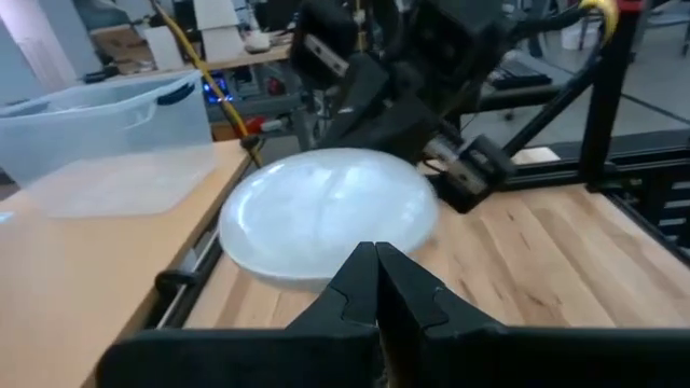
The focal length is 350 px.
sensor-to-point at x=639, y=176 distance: 67.2cm
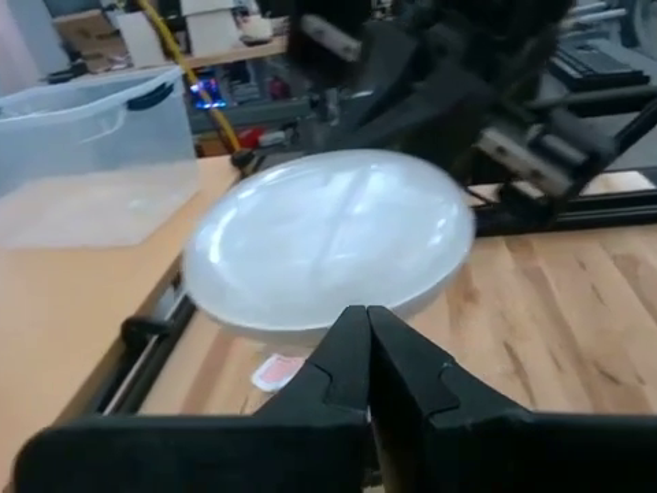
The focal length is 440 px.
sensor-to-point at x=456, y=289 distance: 59.3cm
